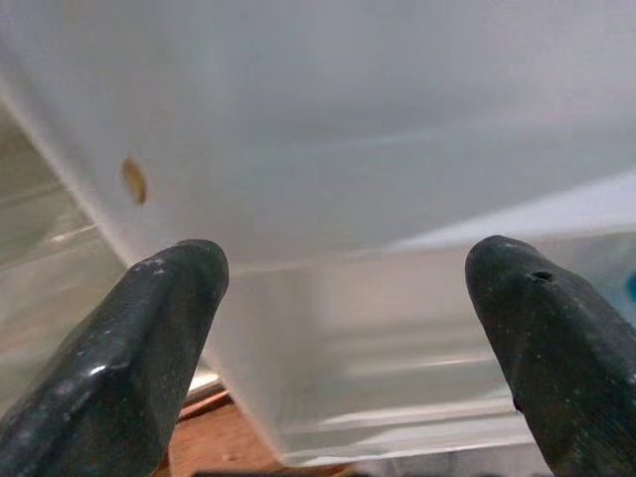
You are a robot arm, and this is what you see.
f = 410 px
What's the additional depth of the surface at [437, 443] compared with the surface at [542, 295]? Give it in metres. Return JSON.
Answer:
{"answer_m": 0.309}
Measure the straight-line distance from the surface at [150, 395] to the surface at [135, 286]. Give it in metres. Return JSON.
Answer:
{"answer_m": 0.018}
Need depth of the surface at [135, 286] from the camera. Give it in metres. Return JSON.
Answer:
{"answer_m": 0.070}
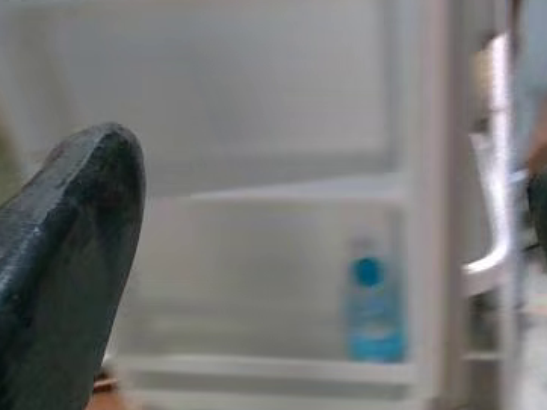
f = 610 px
What's the additional depth of the surface at [508, 360] compared with the surface at [32, 242]? Give it in metres. Return JSON.
Answer:
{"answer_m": 0.841}
Measure the straight-line distance from the surface at [37, 5] to the surface at [76, 401]. Give it in metres. Return JSON.
Answer:
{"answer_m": 0.456}
Need depth of the surface at [296, 191] from the camera. Give it in metres. Return JSON.
Answer:
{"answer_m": 0.540}
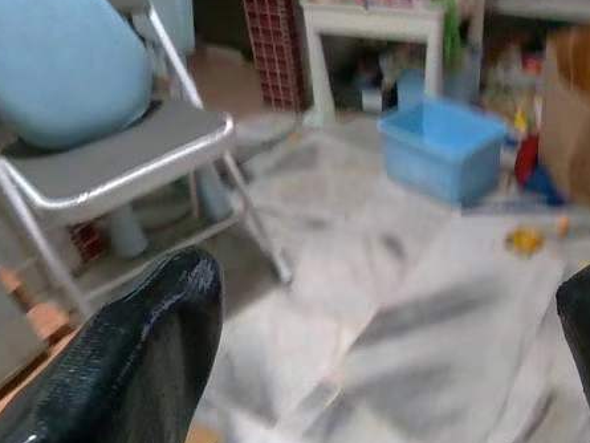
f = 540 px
Measure the straight-line distance from the surface at [159, 61] to the surface at [133, 63]. Give it in metres. Return JSON.
Answer:
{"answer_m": 0.205}
Need depth of the surface at [304, 356] from the camera. Give it in metres. Return JSON.
Answer:
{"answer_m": 1.096}
